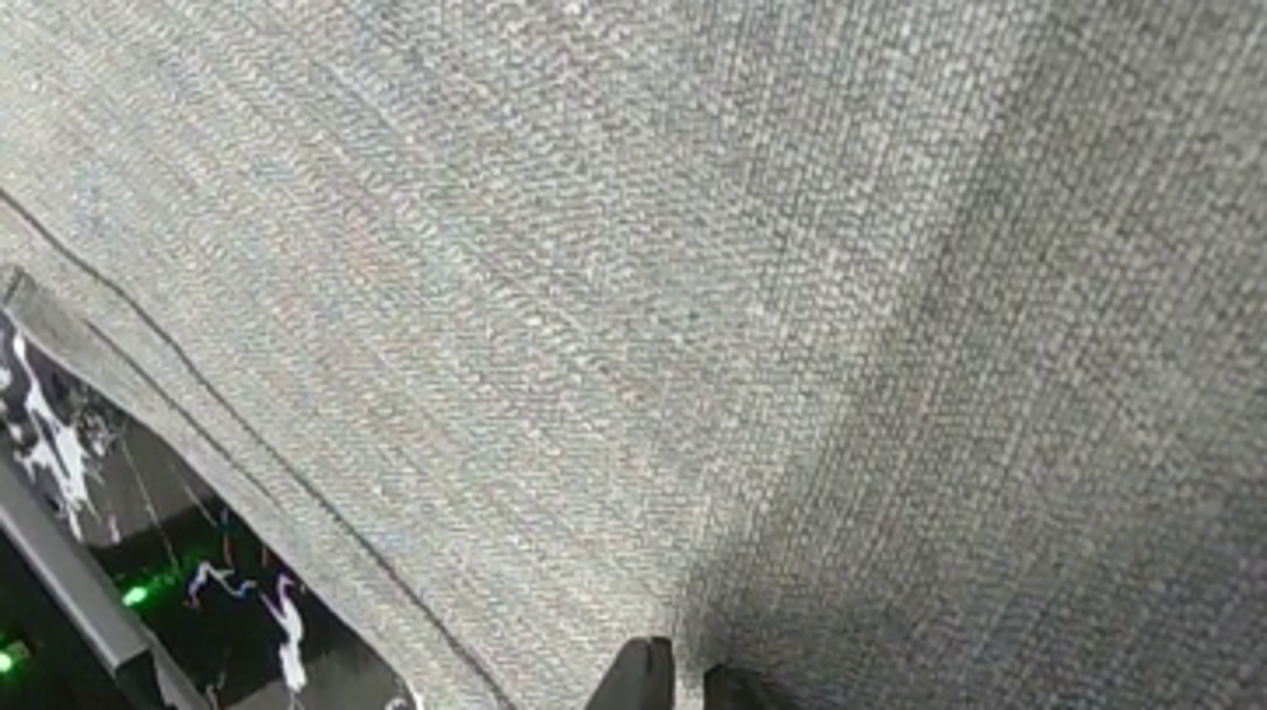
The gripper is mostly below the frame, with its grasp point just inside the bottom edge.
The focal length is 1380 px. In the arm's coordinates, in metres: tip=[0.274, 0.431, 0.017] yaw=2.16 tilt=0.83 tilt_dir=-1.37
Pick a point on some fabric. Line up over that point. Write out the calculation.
Fabric: at (1072, 215)
Where the gripper would land: (690, 685)
Gap right in the picture ≈ 0.038 m
Gap up in the picture ≈ 0.065 m
Picture right, in the arm's axes = (cos(yaw), sin(yaw)) = (cos(2.16), sin(2.16)) = (-0.556, 0.831)
Picture up, in the arm's axes = (-sin(yaw), cos(yaw)) = (-0.831, -0.556)
Move = gap right × picture right + gap up × picture up = 0.038 × (-0.556, 0.831) + 0.065 × (-0.831, -0.556) = (-0.075, -0.005) m
Goal = tip + move = (0.274, 0.431) + (-0.075, -0.005) = (0.199, 0.426) m
Length of the move = √((-0.075)² + (-0.005)²) = 0.075 m
Lined up already (within 0.02 m)? 0.075 ≥ 0.02, so no
